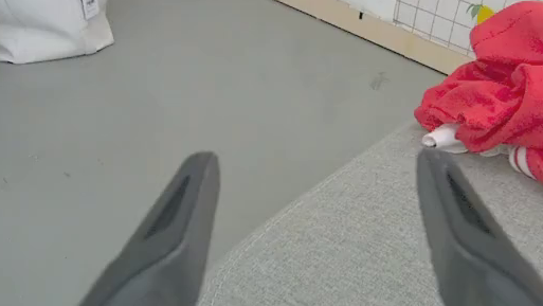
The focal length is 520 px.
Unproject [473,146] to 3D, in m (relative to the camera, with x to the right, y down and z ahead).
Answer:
(0.136, -0.005, 0.347)

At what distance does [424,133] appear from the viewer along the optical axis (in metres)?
0.377

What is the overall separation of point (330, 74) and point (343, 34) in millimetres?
234

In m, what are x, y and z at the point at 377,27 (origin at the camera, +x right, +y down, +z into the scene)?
(0.271, -0.328, 1.324)

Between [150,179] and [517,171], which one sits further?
[150,179]

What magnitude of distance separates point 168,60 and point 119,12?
13.74 inches

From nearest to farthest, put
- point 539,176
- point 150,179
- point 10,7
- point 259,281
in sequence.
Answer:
1. point 259,281
2. point 539,176
3. point 150,179
4. point 10,7

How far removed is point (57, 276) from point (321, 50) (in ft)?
2.818

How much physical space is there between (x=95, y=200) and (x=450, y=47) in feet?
2.769

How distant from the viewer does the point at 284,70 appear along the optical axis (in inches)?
49.28

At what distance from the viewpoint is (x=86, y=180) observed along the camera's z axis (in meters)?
0.924

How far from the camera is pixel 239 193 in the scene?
899 millimetres

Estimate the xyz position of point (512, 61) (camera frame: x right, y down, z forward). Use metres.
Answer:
(0.168, -0.064, 0.353)

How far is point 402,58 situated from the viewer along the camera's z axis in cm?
131.8

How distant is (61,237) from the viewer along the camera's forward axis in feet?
2.678

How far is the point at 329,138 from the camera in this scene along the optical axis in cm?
103.6

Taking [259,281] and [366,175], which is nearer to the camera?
[259,281]

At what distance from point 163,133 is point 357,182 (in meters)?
0.752

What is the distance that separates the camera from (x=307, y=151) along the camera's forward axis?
3.281 ft

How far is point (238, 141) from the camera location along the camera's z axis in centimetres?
101.8

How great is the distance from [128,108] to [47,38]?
0.287 m

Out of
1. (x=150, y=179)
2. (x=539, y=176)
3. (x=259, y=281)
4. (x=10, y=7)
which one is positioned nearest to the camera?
(x=259, y=281)

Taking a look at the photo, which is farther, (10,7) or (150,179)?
(10,7)
